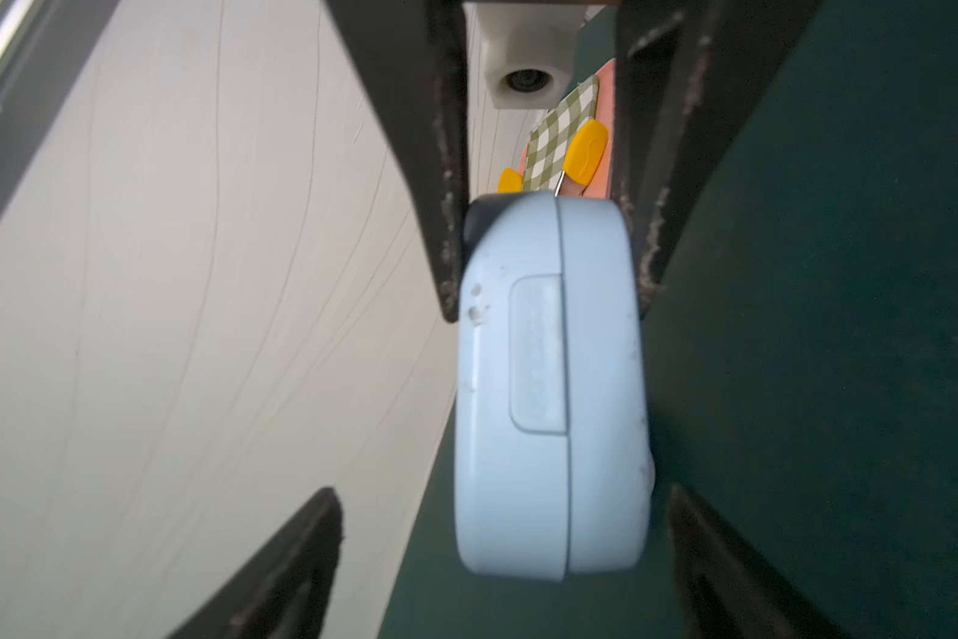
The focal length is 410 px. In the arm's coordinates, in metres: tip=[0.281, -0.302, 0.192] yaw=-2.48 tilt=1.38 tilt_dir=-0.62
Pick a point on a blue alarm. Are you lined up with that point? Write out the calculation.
Blue alarm: at (549, 403)
Where the gripper would land if lowered vertically: (873, 589)
Gap right in the image ≈ 0.028 m (as if seen from straight overhead; perspective puts the point's pixel left of the landing spot)
Gap up in the image ≈ 0.011 m
Image right, in the arm's axes = (cos(yaw), sin(yaw)) = (cos(-2.48), sin(-2.48)) = (-0.789, -0.614)
Image up, in the arm's axes = (-sin(yaw), cos(yaw)) = (0.614, -0.789)
Move = gap right × image right + gap up × image up = 0.028 × (-0.789, -0.614) + 0.011 × (0.614, -0.789) = (-0.015, -0.026) m
Target = tip + move = (0.281, -0.302) + (-0.015, -0.026) = (0.266, -0.328) m
Length of the move = √((-0.015)² + (-0.026)²) = 0.030 m
Lined up (within 0.02 m)? 0.030 ≥ 0.02, so no
